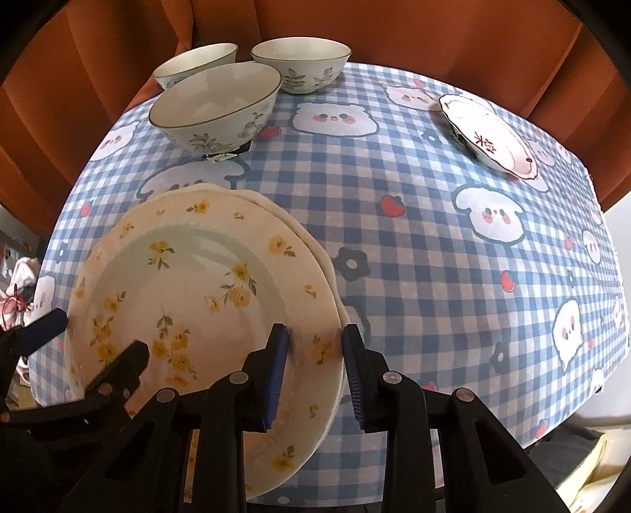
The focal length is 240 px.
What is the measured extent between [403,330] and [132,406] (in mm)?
204

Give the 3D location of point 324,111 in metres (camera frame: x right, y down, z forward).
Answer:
(0.013, -0.197, 0.253)

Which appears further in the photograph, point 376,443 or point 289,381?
point 376,443

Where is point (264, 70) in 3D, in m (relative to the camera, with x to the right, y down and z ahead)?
(-0.049, -0.198, 0.175)

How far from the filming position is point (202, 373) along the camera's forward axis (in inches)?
5.31

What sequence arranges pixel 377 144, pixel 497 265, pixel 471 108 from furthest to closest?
pixel 471 108, pixel 377 144, pixel 497 265

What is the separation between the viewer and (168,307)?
148mm

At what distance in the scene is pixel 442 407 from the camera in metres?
0.07

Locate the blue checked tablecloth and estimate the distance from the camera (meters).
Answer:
[434,256], 0.190 meters

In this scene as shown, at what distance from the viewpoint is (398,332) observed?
0.547 ft

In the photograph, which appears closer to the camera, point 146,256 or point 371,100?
point 146,256

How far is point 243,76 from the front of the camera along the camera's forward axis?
18.4 cm

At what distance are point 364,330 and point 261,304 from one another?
0.245ft

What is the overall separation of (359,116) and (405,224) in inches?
6.31

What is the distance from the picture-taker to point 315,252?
14.2 cm

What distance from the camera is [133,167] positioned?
214mm

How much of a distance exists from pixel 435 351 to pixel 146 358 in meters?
0.20

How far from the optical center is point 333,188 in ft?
0.68
